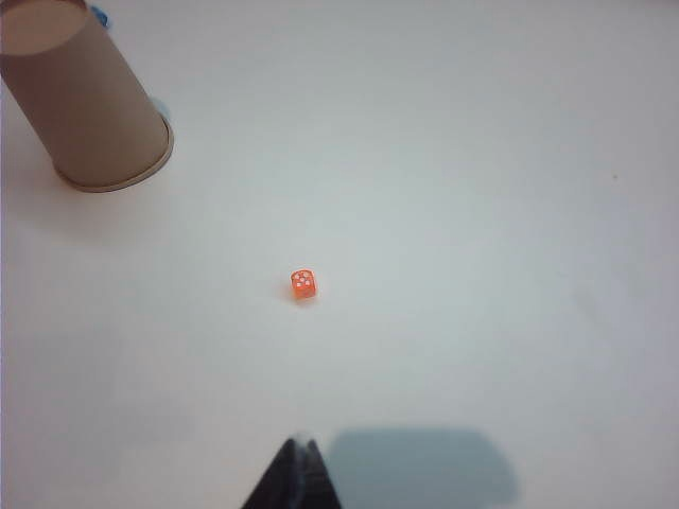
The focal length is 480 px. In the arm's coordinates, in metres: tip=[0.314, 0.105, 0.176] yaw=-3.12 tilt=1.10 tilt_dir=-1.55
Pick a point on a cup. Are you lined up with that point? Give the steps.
Cup: at (90, 106)
Where the gripper would land if lowered straight down: (328, 504)
Gap right in the picture ~ -0.131 m
Gap up in the picture ~ 0.182 m
Picture right, in the arm's axes = (cos(yaw), sin(yaw)) = (cos(-3.12), sin(-3.12)) = (-1.000, -0.022)
Picture up, in the arm's axes = (-sin(yaw), cos(yaw)) = (0.022, -1.000)
Move = gap right * picture right + gap up * picture up = -0.131 * (-1.000, -0.022) + 0.182 * (0.022, -1.000) = (0.135, -0.179) m
Goal = tip + move = (0.314, 0.105) + (0.135, -0.179) = (0.449, -0.074) m
Distance to move = sqrt(0.135**2 + (-0.179)**2) = 0.224 m
Lined up (within 0.02 m)? 0.224 >= 0.02, so no
